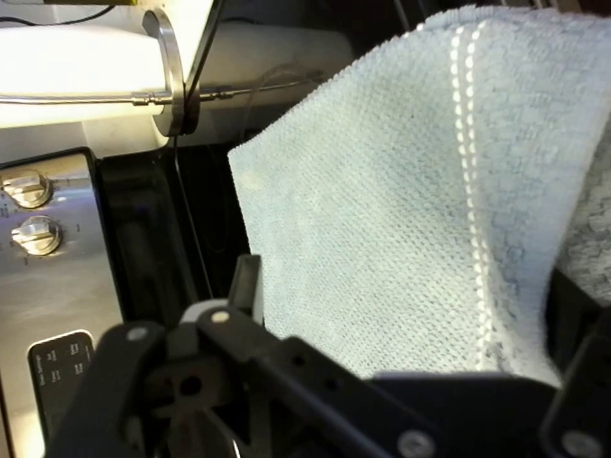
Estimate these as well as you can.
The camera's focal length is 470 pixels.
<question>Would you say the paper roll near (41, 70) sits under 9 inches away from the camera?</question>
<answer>No.</answer>
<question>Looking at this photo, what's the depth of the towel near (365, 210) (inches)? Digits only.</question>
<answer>10.8</answer>
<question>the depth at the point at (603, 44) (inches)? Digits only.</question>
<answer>6.4</answer>
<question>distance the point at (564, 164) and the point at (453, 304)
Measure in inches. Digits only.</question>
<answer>3.3</answer>
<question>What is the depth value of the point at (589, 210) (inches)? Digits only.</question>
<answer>6.9</answer>
